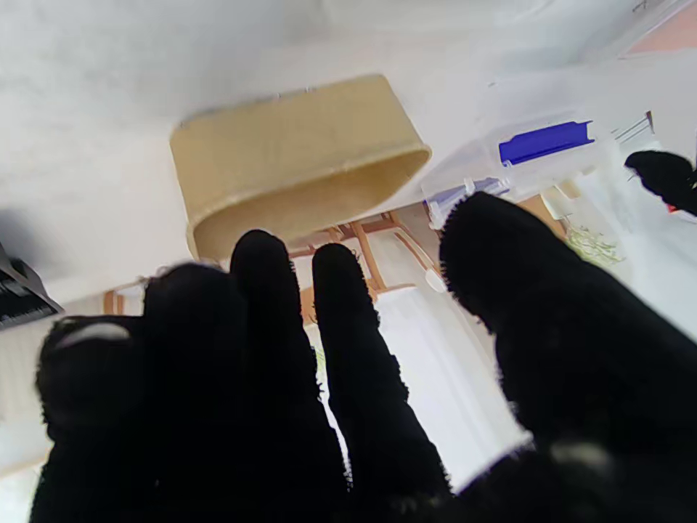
depth of point (x=249, y=175)
Report lengths in metres.
~0.208 m.
Camera distance of point (x=334, y=200) in metres?
~0.329 m.
Checking: how far is point (x=363, y=147) from my camera right now in metres?
~0.231 m.
